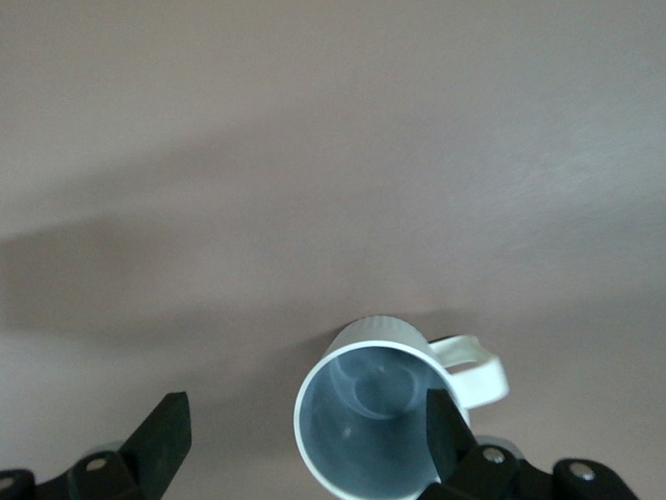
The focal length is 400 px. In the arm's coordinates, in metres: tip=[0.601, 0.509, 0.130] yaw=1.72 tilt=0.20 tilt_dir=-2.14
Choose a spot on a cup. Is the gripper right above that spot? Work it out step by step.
Cup: at (359, 411)
Going straight down, the gripper lands at: (325, 370)
Gap right in the picture ≈ 0.010 m
Gap up in the picture ≈ -0.046 m
Picture right, in the arm's axes = (cos(yaw), sin(yaw)) = (cos(1.72), sin(1.72)) = (-0.149, 0.989)
Picture up, in the arm's axes = (-sin(yaw), cos(yaw)) = (-0.989, -0.149)
Move = gap right * picture right + gap up * picture up = 0.010 * (-0.149, 0.989) + (-0.046) * (-0.989, -0.149) = (0.044, 0.017) m
Target = tip + move = (0.601, 0.509) + (0.044, 0.017) = (0.645, 0.526) m
Length of the move = sqrt(0.044^2 + 0.017^2) = 0.047 m
Lined up (within 0.02 m)? 0.047 >= 0.02, so no
